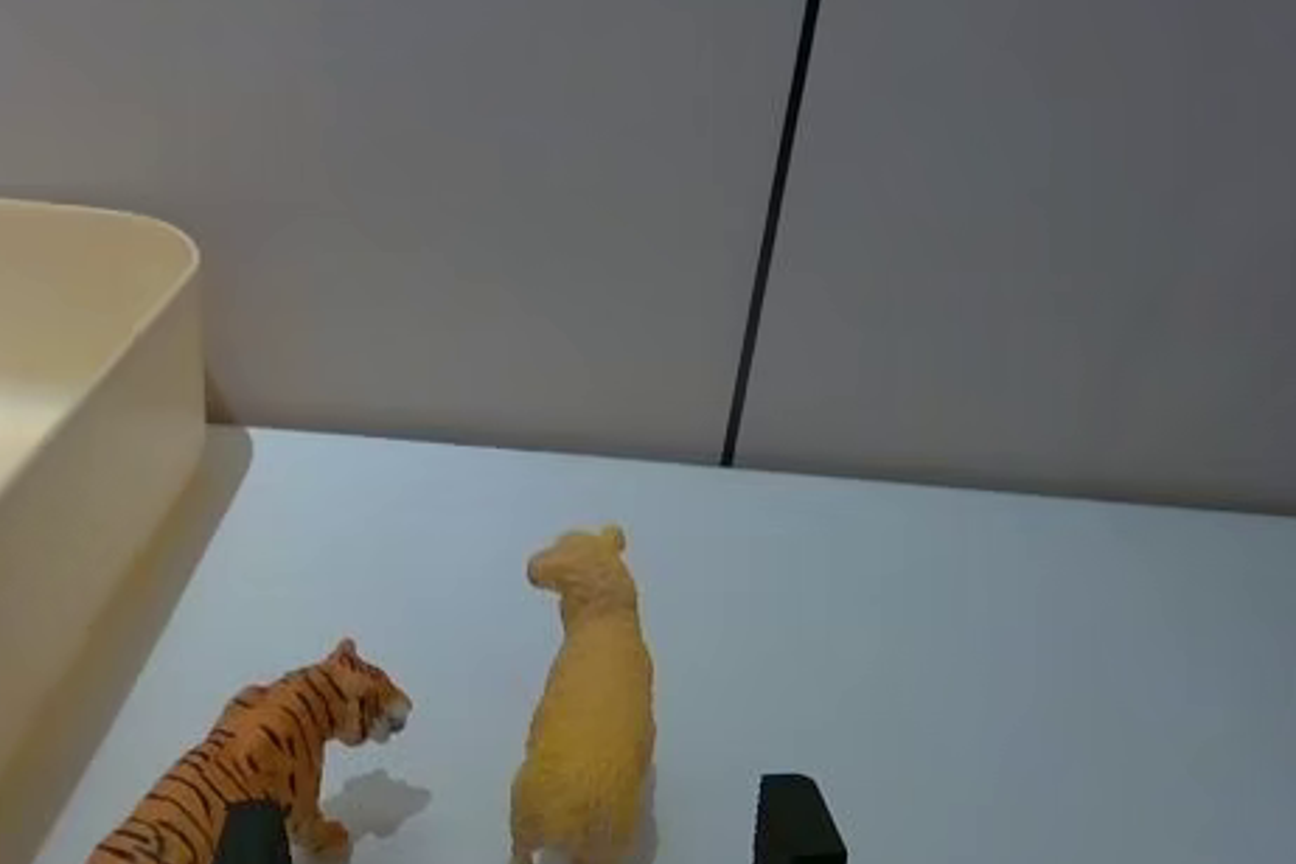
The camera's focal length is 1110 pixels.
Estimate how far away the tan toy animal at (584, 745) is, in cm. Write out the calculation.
True span ≈ 2.6 cm
Endpoints: (529, 741), (652, 751)
Span in the image = √((652 - 529)² + (751 - 741)²) = 123 px
Distance from the camera = focal length × true span / span in the image = 1110 × 2.6 / 123 = 23.5 cm
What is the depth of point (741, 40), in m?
0.33
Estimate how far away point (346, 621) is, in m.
0.34
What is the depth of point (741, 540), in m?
0.38
